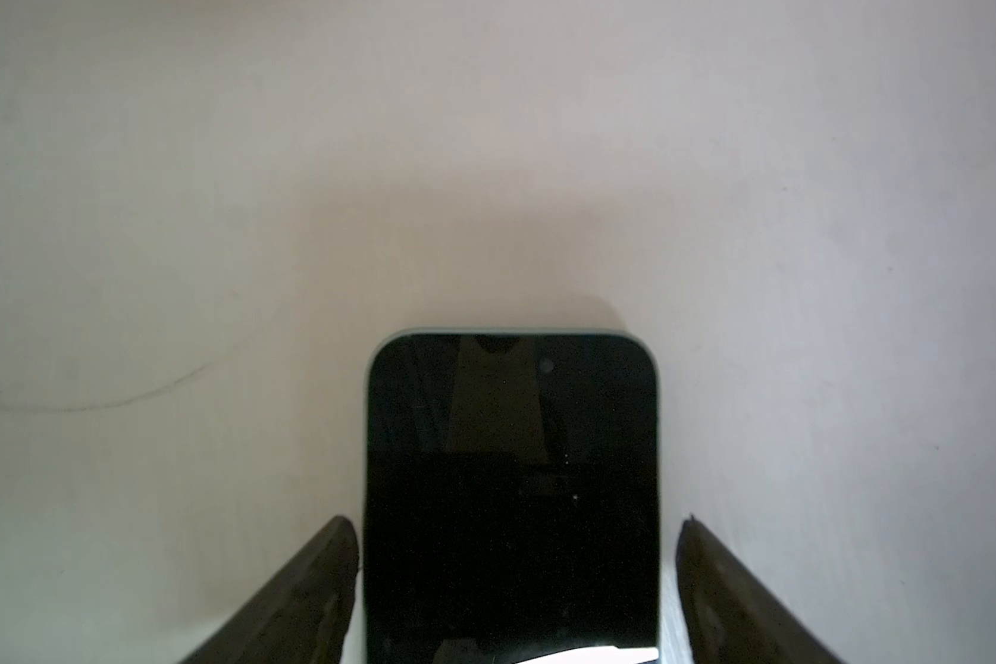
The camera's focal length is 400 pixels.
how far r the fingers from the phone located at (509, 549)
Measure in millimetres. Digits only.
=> 6
